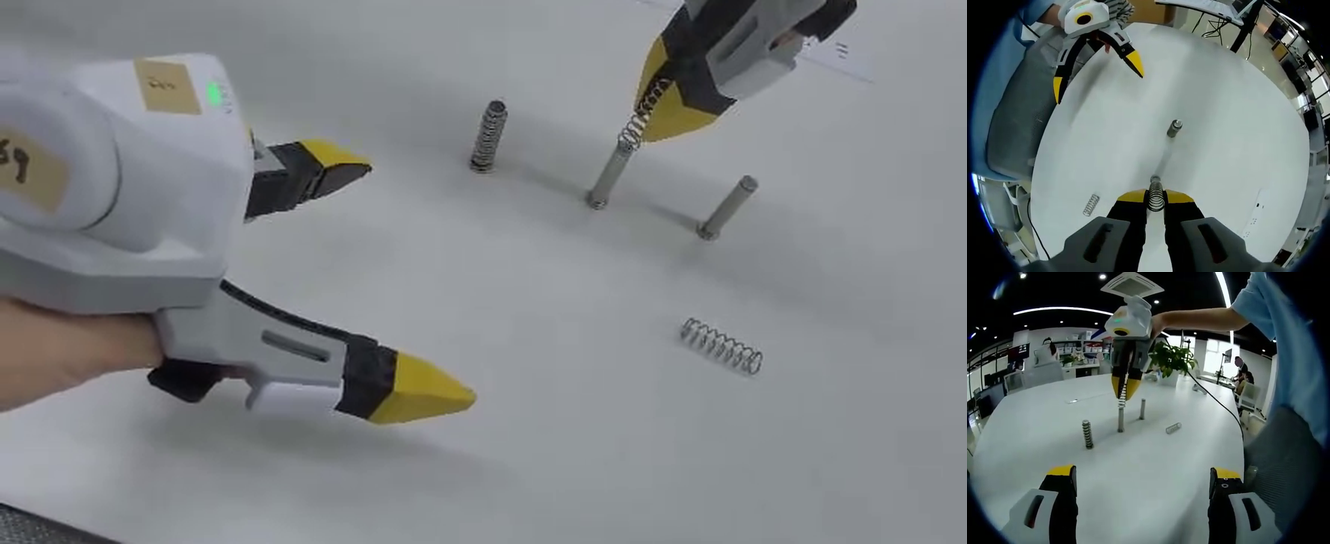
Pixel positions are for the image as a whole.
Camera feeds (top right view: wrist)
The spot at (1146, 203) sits 8.8 cm from the camera.
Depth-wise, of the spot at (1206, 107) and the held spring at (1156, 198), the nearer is the held spring at (1156, 198).
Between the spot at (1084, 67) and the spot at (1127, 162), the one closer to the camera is the spot at (1127, 162).
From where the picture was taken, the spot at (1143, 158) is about 20.8 cm away.
